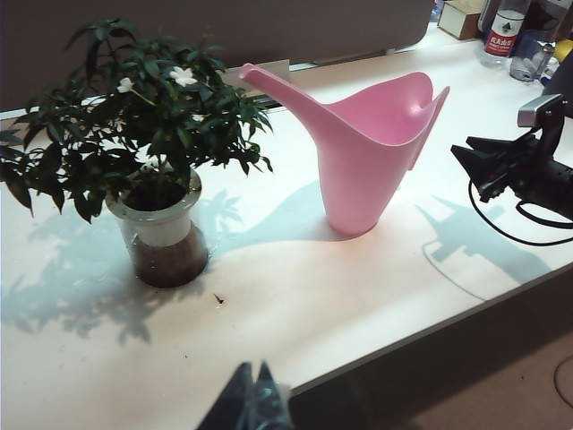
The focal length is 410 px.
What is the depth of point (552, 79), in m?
0.939
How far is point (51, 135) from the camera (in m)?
0.374
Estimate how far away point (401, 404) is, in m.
1.198
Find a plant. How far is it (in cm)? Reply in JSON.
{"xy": [146, 98], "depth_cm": 35.1}
